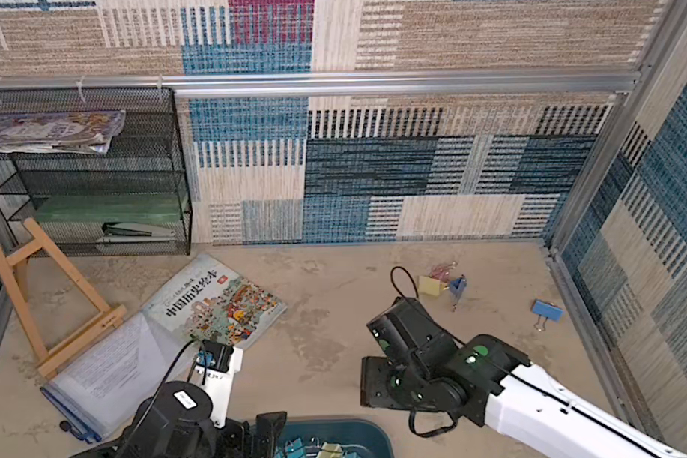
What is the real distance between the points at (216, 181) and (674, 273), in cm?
81.4
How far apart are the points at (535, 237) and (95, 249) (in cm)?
94.1
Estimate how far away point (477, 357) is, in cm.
56.8
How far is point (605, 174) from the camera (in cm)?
108.9
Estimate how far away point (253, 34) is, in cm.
90.4
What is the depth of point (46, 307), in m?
1.130
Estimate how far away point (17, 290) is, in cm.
93.7
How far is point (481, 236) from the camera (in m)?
1.261
